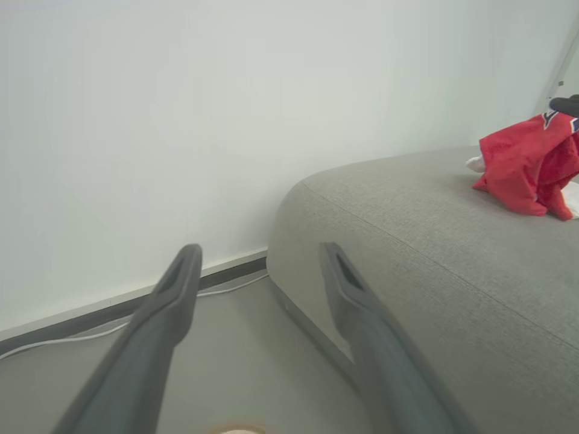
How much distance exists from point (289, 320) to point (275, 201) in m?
0.294

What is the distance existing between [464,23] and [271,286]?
0.869m

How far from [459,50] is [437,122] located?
213 millimetres

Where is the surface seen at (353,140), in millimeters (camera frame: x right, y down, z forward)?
(170, -204, 802)

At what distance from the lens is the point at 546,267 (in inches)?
13.70

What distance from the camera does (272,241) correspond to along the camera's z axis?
0.615 metres

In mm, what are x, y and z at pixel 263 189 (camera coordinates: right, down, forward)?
(-60, -66, 705)

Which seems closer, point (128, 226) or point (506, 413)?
point (506, 413)

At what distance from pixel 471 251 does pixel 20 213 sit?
65.0cm

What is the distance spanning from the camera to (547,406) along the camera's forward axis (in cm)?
27.9

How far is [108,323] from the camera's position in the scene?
58.8cm

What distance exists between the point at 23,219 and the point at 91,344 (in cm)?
27.7

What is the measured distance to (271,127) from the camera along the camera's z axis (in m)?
0.628

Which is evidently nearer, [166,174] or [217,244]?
[166,174]

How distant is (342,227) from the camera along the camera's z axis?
1.537 feet

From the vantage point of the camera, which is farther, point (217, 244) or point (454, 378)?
point (217, 244)

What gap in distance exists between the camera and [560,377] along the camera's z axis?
0.910 ft

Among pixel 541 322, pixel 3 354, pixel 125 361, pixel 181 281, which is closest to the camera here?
pixel 125 361

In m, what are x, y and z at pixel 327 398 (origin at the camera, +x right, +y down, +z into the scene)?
(0.072, 0.336, 0.534)

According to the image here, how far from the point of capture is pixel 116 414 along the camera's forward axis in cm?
5.0

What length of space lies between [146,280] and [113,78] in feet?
1.349

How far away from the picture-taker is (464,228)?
411 millimetres

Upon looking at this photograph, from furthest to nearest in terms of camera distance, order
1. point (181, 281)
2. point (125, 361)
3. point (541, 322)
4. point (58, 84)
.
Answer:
1. point (58, 84)
2. point (541, 322)
3. point (181, 281)
4. point (125, 361)
